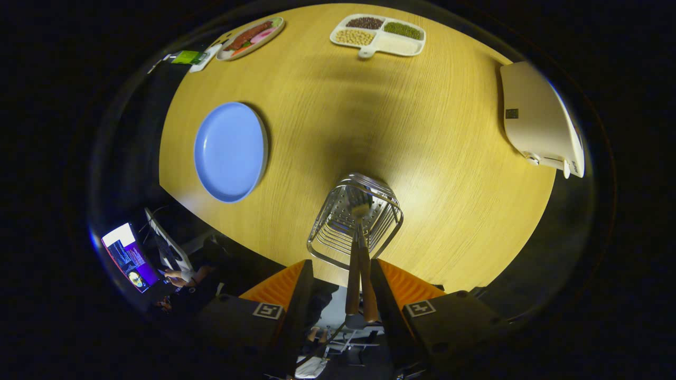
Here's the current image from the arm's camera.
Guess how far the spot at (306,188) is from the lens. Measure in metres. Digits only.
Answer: 0.281
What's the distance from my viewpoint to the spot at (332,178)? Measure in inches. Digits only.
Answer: 10.4
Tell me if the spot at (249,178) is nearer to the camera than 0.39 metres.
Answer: Yes.
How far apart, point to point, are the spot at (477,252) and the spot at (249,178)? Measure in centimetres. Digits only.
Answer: 45.5
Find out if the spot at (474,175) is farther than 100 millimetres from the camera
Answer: Yes.
